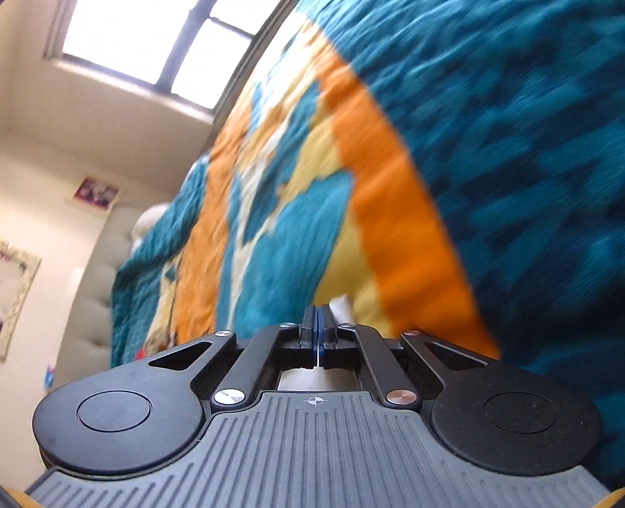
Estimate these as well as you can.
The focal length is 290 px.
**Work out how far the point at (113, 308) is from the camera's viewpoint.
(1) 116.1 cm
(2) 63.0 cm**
(1) 116.1 cm

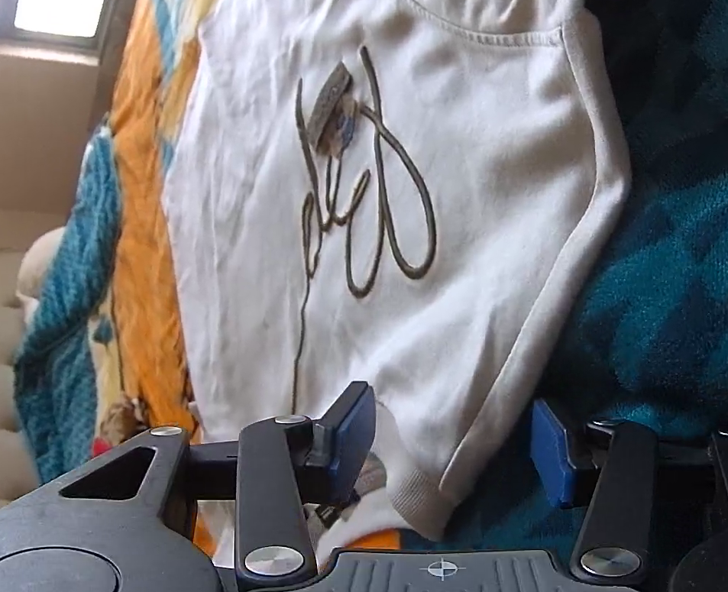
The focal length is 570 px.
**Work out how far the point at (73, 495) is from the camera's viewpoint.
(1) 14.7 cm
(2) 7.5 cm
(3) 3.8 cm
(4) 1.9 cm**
(2) 7.5 cm

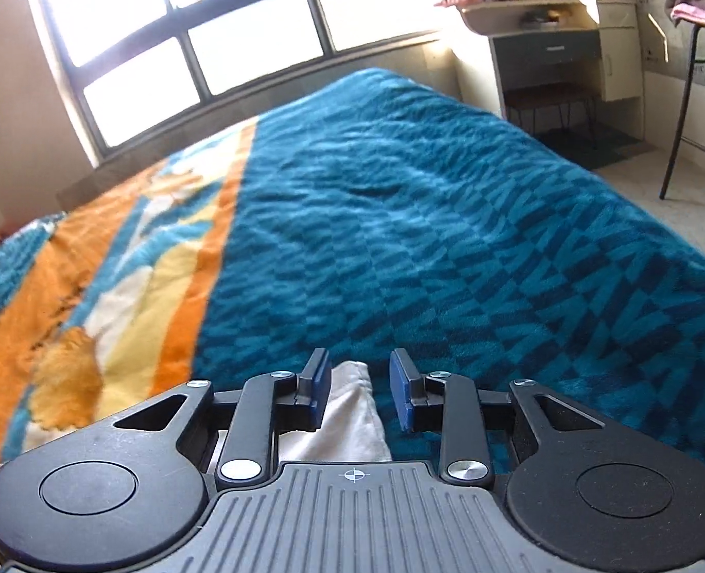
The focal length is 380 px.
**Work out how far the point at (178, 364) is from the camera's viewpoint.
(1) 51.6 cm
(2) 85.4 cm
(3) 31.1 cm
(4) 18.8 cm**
(3) 31.1 cm

